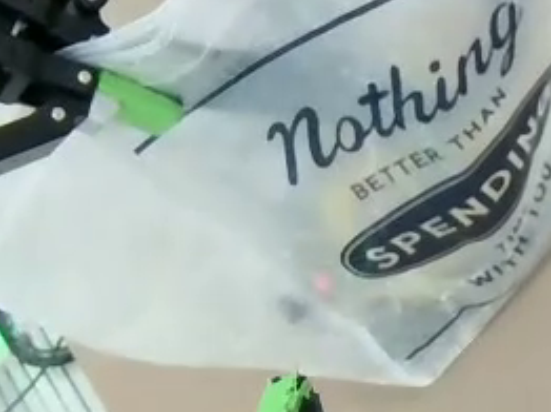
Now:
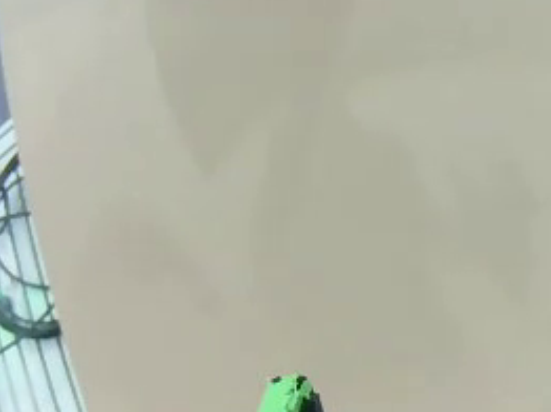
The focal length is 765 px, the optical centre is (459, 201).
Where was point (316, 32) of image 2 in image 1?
out of view
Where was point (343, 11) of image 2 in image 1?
out of view
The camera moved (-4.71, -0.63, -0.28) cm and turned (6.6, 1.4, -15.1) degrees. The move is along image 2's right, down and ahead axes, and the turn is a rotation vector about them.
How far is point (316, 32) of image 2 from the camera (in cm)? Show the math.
In image 1: out of view, so can't triangulate
Depth ≈ 58.0 cm
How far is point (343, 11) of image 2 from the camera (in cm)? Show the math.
In image 1: out of view, so can't triangulate
Depth ≈ 58.0 cm
